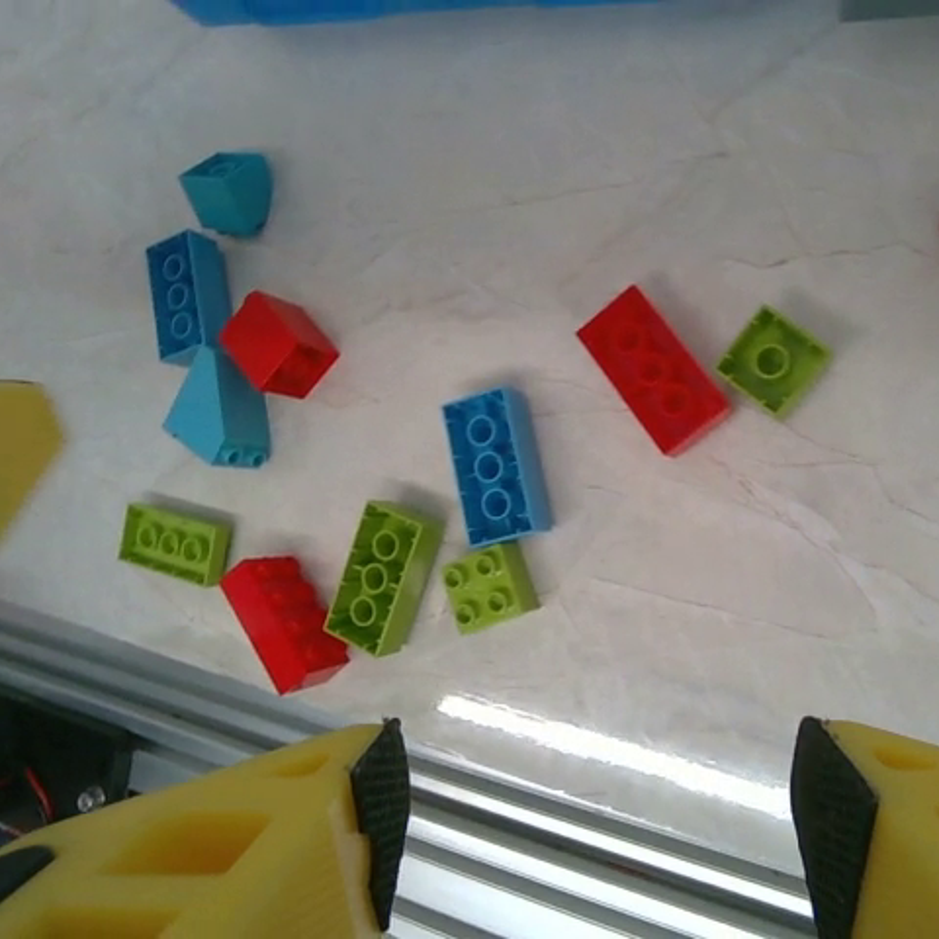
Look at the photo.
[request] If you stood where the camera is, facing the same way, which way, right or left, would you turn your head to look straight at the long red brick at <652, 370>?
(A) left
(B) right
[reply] (B)
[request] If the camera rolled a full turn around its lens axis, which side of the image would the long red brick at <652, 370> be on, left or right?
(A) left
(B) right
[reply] (B)
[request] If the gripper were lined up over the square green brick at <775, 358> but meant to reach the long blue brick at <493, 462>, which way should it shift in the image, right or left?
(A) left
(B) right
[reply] (A)
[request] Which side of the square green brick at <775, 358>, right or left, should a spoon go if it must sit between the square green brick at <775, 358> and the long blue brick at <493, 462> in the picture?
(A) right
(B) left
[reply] (B)
